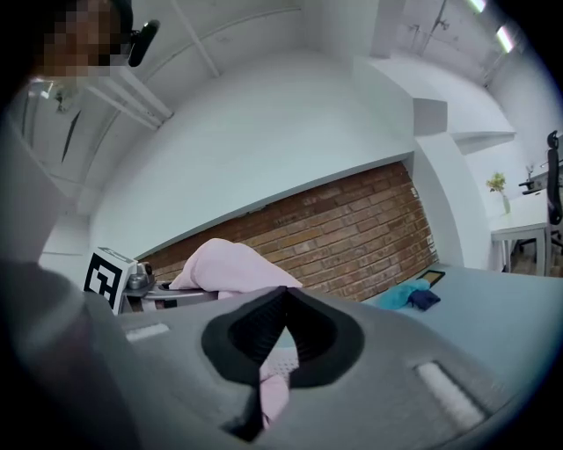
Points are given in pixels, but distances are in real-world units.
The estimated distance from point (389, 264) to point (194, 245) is 1.212 metres.
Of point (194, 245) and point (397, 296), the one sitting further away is point (194, 245).
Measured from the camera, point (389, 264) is 0.602 metres away.
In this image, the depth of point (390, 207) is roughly 0.642 metres.
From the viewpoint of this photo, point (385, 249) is 0.618 metres away.
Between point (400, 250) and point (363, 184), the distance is 0.436 metres.
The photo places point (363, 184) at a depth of 0.685 metres.
